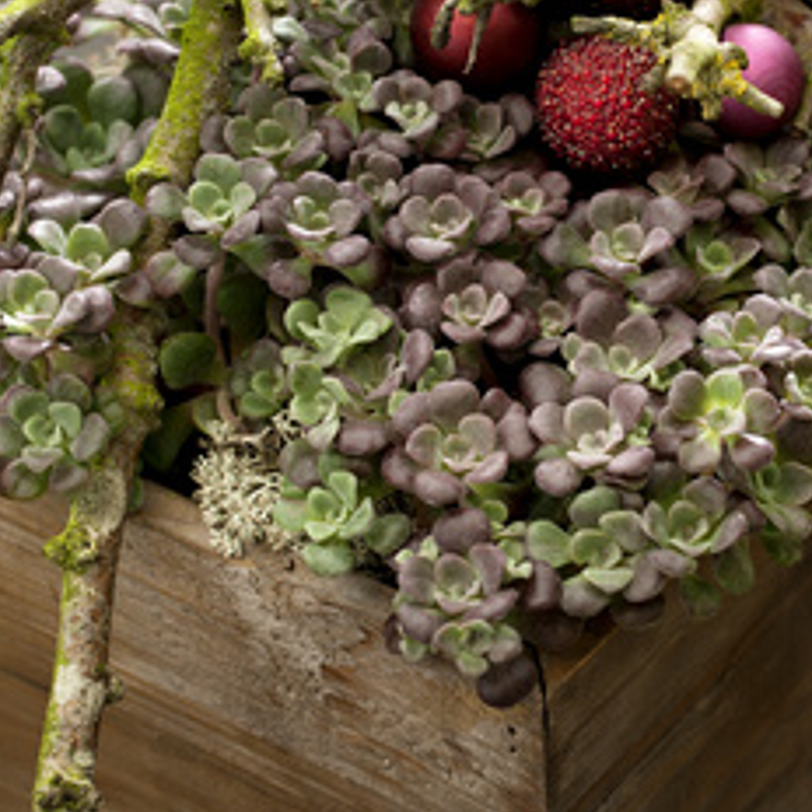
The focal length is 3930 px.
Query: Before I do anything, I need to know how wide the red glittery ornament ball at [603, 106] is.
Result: Best guess: 0.024 metres.
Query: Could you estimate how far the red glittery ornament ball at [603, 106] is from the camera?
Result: Roughly 0.631 metres from the viewpoint.
